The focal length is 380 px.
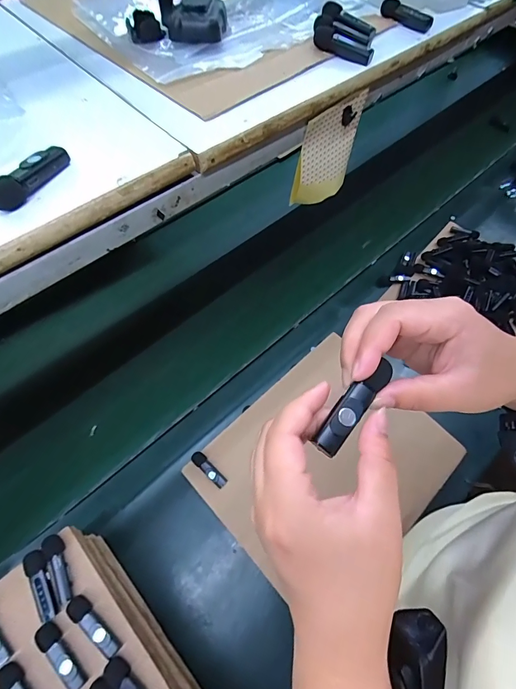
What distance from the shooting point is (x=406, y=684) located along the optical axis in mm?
225

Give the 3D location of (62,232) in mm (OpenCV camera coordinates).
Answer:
(-135, -79, 269)

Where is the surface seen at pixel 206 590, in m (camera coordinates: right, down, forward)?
(-0.070, 0.344, 0.565)

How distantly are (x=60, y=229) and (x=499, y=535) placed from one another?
1.219 feet

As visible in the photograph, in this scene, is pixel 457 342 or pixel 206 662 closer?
pixel 457 342

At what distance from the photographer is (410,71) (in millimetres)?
411

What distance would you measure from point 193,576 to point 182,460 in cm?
15.8

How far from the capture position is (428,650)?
0.746 ft

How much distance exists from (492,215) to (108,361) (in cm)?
93.1

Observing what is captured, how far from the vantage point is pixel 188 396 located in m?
0.787

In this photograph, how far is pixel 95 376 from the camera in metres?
0.764

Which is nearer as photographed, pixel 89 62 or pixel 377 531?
pixel 377 531

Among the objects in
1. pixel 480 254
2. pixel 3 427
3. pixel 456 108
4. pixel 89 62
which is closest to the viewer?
pixel 89 62

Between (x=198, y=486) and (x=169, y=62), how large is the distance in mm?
532

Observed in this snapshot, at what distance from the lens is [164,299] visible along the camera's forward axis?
2.542 ft

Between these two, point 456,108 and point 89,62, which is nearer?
point 89,62

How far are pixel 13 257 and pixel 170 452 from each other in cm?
44.5

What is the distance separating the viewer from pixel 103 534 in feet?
1.911

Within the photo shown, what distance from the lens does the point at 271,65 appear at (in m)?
0.372

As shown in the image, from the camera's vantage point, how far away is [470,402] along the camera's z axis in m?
0.224

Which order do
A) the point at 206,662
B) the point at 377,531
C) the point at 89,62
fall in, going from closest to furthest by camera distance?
the point at 377,531, the point at 89,62, the point at 206,662

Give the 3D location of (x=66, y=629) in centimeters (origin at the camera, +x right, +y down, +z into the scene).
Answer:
(-18.7, 27.9, 40.8)

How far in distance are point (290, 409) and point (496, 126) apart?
1.231m
